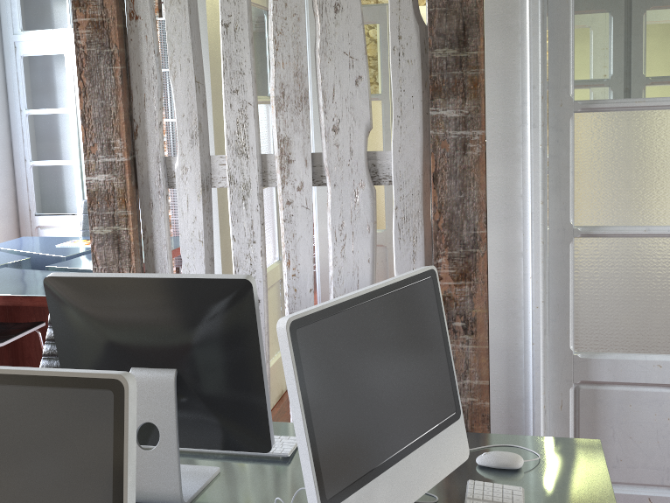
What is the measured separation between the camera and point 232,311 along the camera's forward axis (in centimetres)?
162

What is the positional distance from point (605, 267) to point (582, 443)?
849mm

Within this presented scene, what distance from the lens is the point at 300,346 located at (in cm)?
129

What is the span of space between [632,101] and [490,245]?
645mm

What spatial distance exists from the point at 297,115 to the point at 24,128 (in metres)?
4.57

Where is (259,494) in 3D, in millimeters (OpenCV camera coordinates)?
(-163, 523, 1708)

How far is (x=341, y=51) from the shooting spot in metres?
2.60

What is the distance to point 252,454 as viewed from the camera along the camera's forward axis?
6.16 ft

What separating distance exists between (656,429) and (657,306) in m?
0.42

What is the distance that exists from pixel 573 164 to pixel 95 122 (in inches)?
66.6

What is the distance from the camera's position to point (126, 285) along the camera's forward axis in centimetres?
166

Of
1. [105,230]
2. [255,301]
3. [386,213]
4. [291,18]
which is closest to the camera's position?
[255,301]

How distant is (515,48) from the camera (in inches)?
96.0

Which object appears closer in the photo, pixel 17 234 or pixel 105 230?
pixel 105 230

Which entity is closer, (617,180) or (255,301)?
(255,301)

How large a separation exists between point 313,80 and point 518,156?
8.60 ft

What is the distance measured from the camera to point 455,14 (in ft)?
8.07

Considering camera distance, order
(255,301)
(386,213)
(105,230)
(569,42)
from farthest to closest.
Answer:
(386,213)
(105,230)
(569,42)
(255,301)

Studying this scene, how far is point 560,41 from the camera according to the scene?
96.3 inches

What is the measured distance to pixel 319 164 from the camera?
8.91 feet

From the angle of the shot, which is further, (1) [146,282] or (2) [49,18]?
(2) [49,18]

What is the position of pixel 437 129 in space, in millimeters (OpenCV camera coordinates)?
(340, -405, 2542)

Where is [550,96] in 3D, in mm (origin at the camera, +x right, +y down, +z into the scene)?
(700, -502, 2486)
